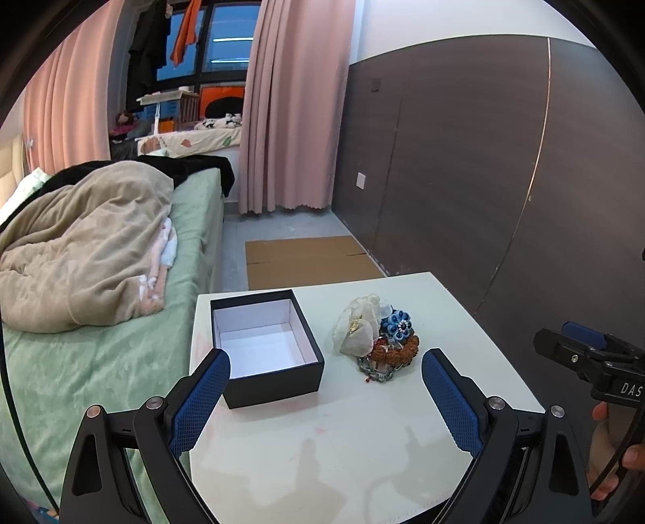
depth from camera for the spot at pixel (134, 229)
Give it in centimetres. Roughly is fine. ~41 centimetres
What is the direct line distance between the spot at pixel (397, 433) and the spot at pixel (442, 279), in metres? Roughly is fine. ~0.78 metres
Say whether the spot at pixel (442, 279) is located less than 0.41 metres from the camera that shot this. no
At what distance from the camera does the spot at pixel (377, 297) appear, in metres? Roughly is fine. ~0.33 metres
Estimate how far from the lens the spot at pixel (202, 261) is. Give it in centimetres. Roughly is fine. ~53 centimetres
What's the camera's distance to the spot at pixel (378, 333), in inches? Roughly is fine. ~12 inches
